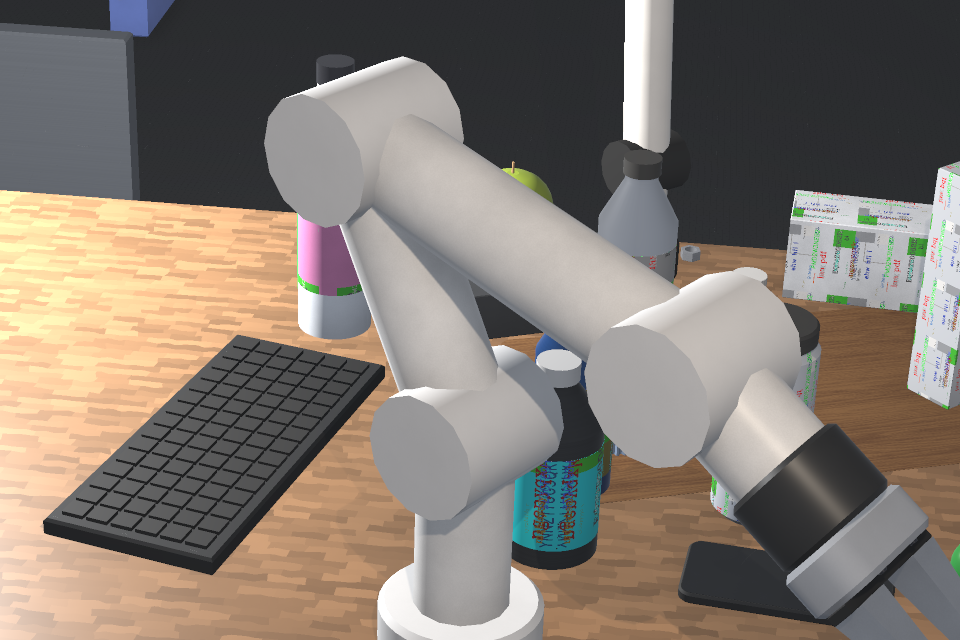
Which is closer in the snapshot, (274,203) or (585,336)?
(585,336)

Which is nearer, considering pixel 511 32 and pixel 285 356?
pixel 285 356

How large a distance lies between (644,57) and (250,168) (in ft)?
6.553

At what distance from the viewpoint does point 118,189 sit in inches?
123.79

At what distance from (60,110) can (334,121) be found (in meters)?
1.954

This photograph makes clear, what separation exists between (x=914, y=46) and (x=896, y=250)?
8.755 ft

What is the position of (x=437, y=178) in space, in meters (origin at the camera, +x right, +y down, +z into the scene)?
(-0.024, -0.081, 1.213)

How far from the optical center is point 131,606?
1.400m

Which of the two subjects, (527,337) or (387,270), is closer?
(387,270)

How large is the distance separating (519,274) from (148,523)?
410 mm

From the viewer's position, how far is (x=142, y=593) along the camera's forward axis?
1414 mm

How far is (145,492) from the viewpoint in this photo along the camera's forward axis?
4.901 feet

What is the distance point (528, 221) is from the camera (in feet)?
3.888

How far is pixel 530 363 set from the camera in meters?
1.308

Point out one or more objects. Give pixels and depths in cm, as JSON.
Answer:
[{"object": "keyboard", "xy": [216, 454], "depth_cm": 154.3}, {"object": "nut", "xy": [690, 253], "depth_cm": 189.3}]

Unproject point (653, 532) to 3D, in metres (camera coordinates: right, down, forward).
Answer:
(0.123, 0.150, 1.501)

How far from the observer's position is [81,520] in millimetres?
1465

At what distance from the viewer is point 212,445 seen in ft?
5.107
